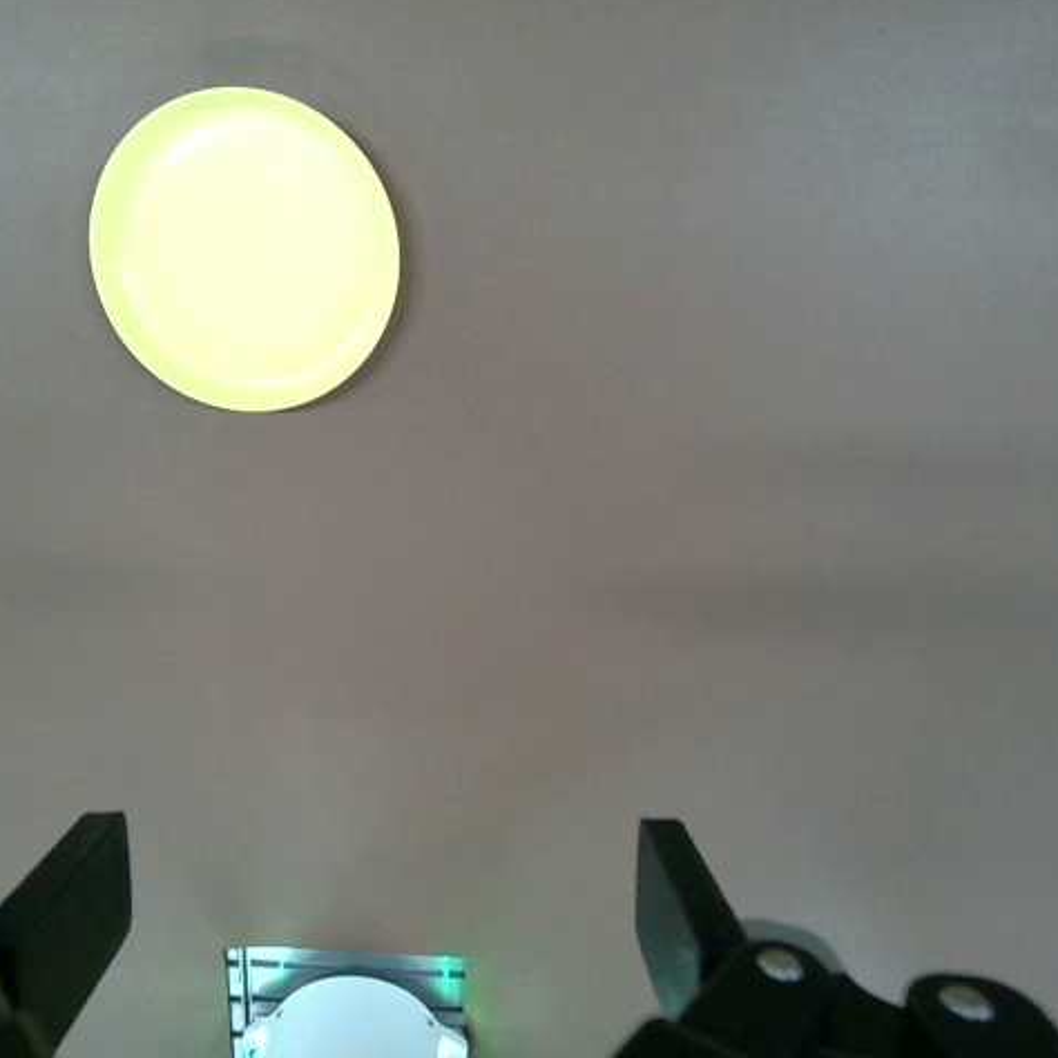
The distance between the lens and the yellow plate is 52.4 centimetres.
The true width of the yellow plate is 18.6 centimetres.
